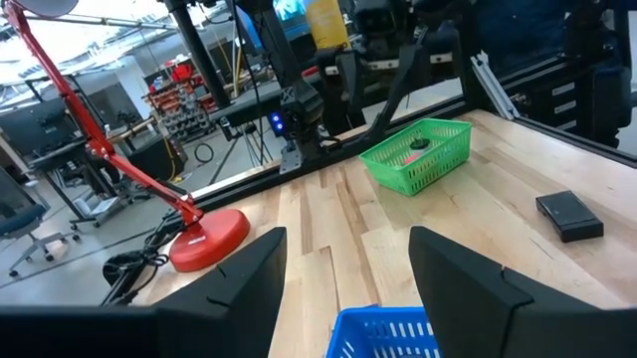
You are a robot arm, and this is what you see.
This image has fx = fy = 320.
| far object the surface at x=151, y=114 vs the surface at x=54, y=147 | surface at x=151, y=114 |
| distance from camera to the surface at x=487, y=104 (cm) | 65 |
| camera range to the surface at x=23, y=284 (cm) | 319 |
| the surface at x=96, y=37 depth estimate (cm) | 434 |
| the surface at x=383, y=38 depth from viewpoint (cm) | 41 |
